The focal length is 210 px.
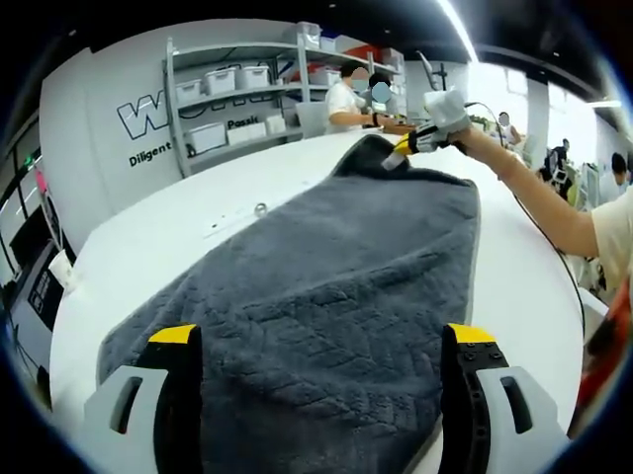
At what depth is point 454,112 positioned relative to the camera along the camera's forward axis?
0.255 metres

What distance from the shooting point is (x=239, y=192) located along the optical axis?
0.473 m

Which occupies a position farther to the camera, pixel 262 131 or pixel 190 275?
pixel 262 131

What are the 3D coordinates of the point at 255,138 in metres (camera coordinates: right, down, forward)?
(-0.725, -1.090, 2.090)

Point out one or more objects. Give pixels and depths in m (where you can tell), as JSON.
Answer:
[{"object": "white table", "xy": [158, 248], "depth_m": 0.303}, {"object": "person", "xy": [346, 99], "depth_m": 1.281}, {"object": "dark grey towel", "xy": [327, 286], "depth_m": 0.207}, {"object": "small metal ring", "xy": [261, 208]}]

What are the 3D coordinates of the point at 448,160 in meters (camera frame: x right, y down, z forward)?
(0.453, -0.269, 0.609)

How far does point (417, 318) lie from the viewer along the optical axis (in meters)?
0.163

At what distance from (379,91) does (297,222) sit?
1907 millimetres

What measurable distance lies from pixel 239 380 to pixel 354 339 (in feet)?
0.327

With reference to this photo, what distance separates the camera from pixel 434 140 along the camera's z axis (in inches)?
12.95

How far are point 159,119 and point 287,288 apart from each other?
259.1 cm

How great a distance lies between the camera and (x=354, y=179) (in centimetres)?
45.0

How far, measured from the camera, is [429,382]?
11.2 cm

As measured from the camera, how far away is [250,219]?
13.74 inches

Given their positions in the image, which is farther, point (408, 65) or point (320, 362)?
point (408, 65)

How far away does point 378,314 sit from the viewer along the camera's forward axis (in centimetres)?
17.3

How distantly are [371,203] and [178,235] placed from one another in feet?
1.179
